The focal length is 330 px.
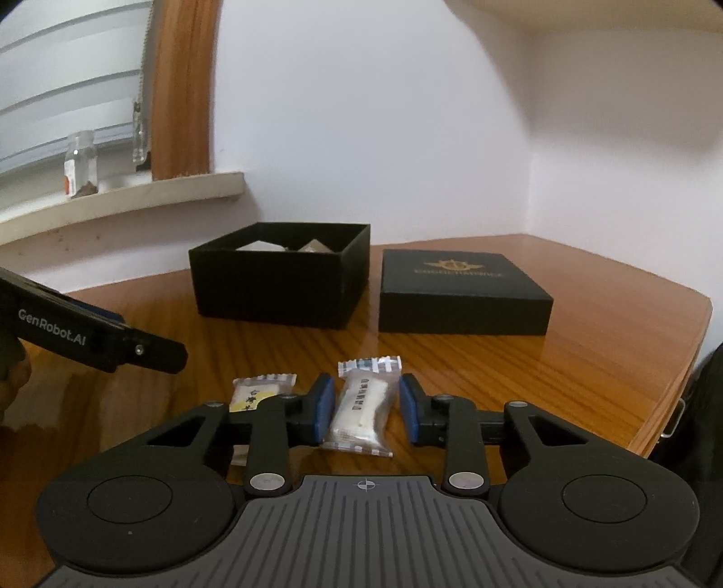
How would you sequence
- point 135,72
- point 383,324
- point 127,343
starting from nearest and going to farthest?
point 127,343
point 383,324
point 135,72

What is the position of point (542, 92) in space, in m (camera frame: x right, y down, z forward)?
(0.356, -0.419, 0.523)

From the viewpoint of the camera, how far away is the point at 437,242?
0.533 m

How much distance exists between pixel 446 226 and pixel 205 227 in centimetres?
37.9

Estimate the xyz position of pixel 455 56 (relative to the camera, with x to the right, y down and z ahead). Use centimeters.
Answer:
(15.0, -41.0, 44.8)

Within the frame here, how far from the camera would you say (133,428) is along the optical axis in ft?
0.440

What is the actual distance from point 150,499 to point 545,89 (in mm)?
767

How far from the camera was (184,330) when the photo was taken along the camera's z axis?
236 millimetres

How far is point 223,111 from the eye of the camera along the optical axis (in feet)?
1.114

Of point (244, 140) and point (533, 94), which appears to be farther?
point (533, 94)

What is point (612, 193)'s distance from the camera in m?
0.463

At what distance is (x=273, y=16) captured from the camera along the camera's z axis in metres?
0.313

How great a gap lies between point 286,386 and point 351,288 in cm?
11.2

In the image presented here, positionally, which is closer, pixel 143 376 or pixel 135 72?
pixel 143 376

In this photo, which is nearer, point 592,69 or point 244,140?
point 244,140

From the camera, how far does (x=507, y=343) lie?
22.6cm

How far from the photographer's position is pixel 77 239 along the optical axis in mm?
300

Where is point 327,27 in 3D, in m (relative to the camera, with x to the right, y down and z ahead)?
(-0.053, -0.372, 0.350)

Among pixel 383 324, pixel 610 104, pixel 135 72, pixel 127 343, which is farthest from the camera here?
pixel 610 104

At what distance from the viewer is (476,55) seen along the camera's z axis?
46.4cm

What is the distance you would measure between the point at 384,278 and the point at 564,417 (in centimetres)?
16.0

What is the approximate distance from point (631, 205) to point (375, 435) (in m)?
0.585

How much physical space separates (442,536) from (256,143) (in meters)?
0.431
